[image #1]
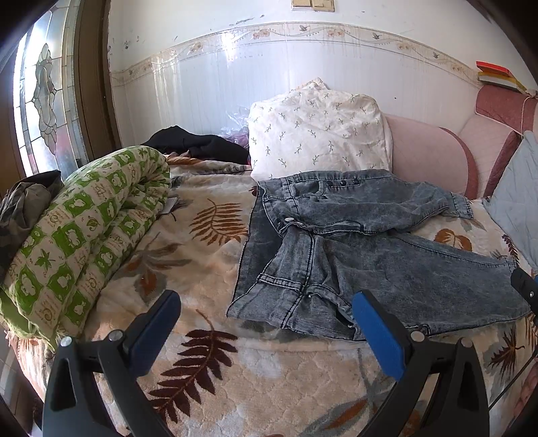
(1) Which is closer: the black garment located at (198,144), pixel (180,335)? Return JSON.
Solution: {"value": "pixel (180,335)"}
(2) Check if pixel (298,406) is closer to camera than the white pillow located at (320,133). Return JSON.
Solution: {"value": true}
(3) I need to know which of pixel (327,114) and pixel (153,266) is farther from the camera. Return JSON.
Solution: {"value": "pixel (327,114)"}
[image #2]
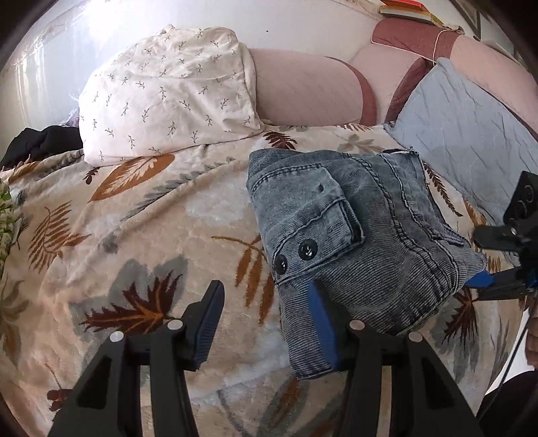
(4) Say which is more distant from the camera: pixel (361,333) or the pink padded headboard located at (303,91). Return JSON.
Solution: {"value": "pink padded headboard located at (303,91)"}
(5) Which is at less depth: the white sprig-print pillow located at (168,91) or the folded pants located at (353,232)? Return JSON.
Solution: {"value": "folded pants"}
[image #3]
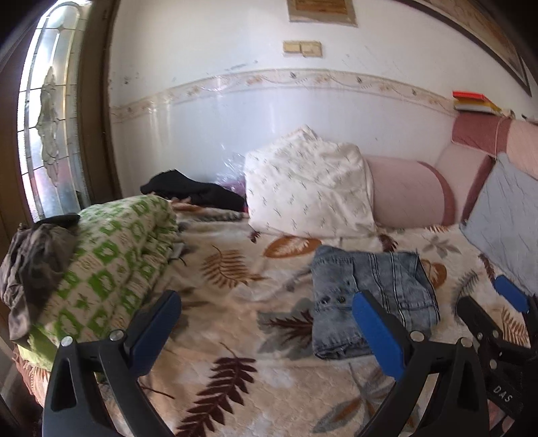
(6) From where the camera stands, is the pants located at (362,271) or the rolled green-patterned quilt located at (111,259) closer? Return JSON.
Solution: {"value": "rolled green-patterned quilt"}
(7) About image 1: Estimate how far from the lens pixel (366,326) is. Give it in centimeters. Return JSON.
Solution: {"value_cm": 8.8}
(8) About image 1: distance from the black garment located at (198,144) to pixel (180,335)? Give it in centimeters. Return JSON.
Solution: {"value_cm": 54.6}
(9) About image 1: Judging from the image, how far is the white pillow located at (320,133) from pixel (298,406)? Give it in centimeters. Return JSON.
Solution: {"value_cm": 50.5}
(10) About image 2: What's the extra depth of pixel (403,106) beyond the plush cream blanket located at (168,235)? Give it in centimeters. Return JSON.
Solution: {"value_cm": 25.2}
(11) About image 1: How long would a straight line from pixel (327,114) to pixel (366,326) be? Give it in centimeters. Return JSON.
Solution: {"value_cm": 53.5}
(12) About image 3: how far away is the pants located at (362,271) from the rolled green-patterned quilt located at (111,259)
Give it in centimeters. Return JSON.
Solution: {"value_cm": 42.5}
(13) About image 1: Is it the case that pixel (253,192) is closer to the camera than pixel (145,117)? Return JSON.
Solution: {"value": true}
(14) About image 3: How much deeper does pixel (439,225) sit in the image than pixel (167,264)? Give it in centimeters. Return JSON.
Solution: {"value_cm": 13.3}
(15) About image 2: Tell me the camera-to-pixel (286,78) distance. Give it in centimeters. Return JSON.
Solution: {"value_cm": 40.6}
